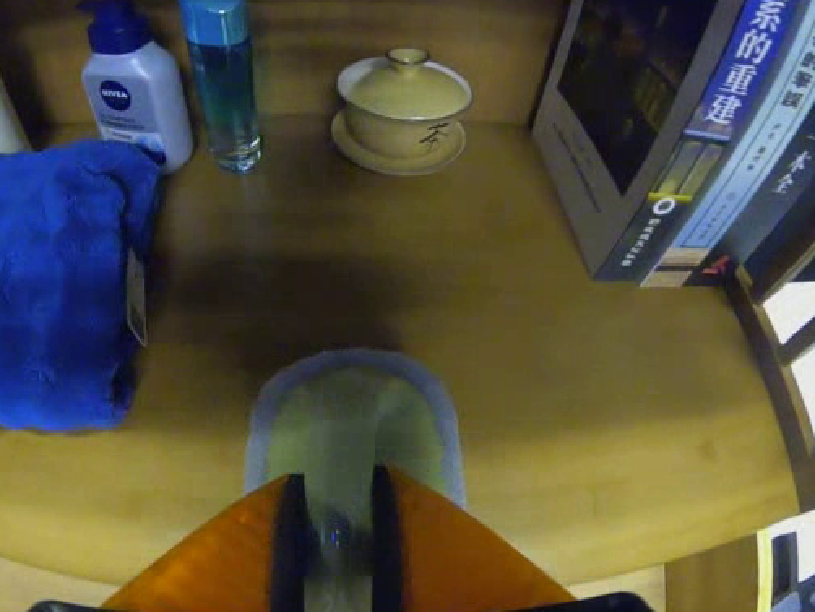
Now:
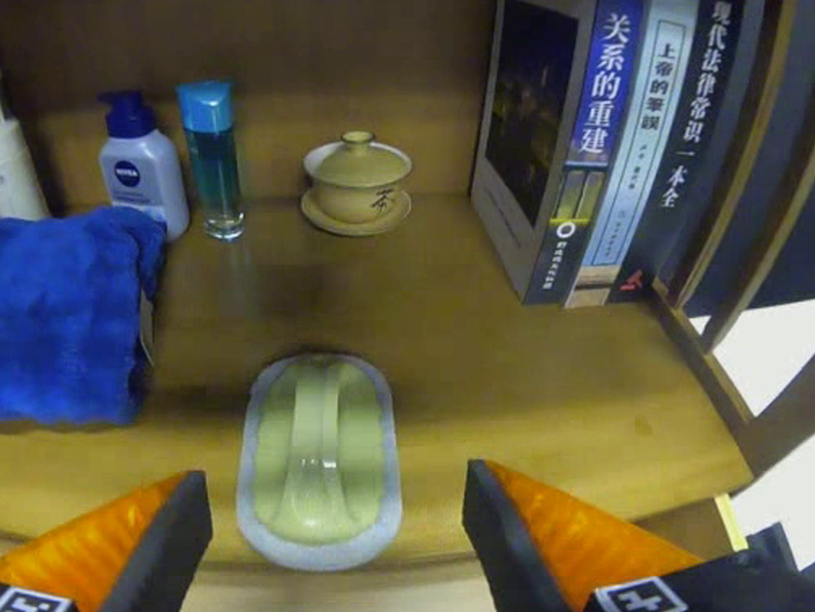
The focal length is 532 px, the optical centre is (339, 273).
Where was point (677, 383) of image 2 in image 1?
[748, 396]
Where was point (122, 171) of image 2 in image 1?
[109, 92]
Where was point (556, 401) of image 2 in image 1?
[621, 413]
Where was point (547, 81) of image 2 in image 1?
[665, 23]
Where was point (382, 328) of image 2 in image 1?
[425, 303]
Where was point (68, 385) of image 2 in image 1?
[37, 396]
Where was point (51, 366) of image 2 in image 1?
[14, 371]
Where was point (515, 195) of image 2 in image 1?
[599, 148]
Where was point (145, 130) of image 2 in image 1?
[137, 44]
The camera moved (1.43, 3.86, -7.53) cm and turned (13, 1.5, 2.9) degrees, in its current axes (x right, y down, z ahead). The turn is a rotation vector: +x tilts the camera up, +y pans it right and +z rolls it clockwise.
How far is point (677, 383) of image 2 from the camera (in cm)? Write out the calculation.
Match in image 1: (748, 396)
Lens distortion: too large to triangulate
Estimated depth ≈ 29.6 cm
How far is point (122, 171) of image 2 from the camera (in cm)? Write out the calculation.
Match in image 1: (109, 92)
Lens distortion: too large to triangulate
Estimated depth ≈ 38.2 cm
